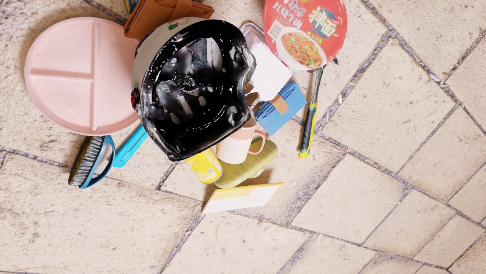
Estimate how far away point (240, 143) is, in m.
0.808
